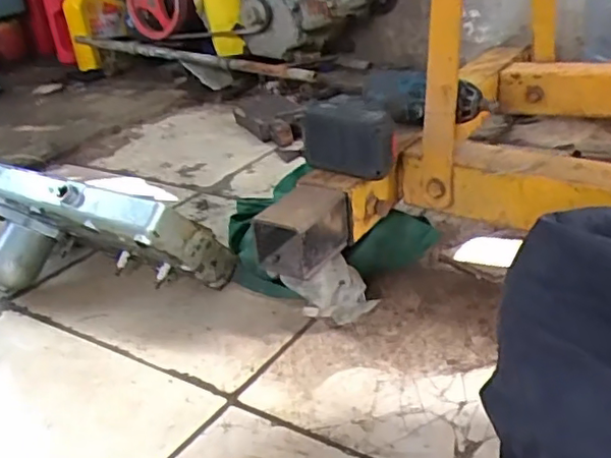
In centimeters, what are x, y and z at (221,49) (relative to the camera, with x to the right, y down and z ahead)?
(-21.1, -45.2, 163.1)

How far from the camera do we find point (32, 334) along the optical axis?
789 millimetres

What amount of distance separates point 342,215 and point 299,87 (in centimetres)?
87.8

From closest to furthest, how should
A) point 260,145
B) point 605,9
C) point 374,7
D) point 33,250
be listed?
point 33,250
point 605,9
point 260,145
point 374,7

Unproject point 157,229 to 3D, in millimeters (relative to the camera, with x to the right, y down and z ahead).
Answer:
(-167, 1, 731)

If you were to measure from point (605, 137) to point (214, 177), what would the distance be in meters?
0.731

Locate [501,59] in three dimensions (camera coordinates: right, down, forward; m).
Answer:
(0.341, -0.295, 1.128)

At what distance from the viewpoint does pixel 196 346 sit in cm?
75.3

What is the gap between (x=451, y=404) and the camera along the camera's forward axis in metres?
0.642

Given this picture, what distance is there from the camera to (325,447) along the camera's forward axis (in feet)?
1.971

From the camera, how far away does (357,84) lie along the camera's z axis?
5.218 feet

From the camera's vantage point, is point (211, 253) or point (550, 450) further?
point (211, 253)

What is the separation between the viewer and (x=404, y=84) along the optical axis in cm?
85.2

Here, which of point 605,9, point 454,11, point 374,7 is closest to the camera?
point 454,11

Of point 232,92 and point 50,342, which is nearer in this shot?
point 50,342

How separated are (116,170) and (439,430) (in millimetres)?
879

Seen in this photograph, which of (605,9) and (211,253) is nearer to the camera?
(211,253)

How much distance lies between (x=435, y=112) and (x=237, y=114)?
780 millimetres

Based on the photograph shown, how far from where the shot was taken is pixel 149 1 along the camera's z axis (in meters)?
1.602

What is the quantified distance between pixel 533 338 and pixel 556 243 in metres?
0.067

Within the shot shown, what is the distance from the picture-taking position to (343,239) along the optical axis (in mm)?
738

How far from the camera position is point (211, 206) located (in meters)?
1.106

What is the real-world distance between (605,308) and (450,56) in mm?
384
